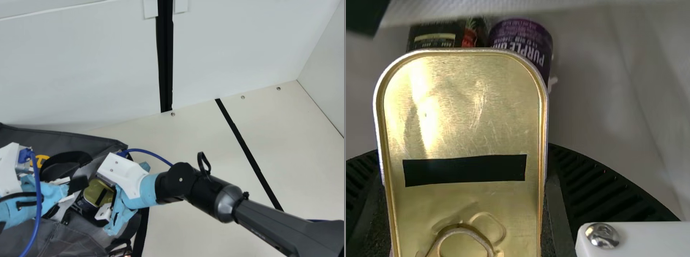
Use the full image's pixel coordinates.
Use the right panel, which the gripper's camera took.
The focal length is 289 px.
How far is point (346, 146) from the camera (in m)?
0.206
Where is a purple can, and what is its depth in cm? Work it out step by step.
Location: (525, 41)
Opposite edges: (496, 23), (551, 61)
Size in pixels = √((551 - 496)² + (61 - 23)²) = 67 px
Actual size ≈ 5.4 cm
Depth = focal length × actual size / size in pixels = 289 × 5.4 / 67 = 23.3 cm
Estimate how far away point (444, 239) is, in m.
0.096
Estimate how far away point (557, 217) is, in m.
0.078
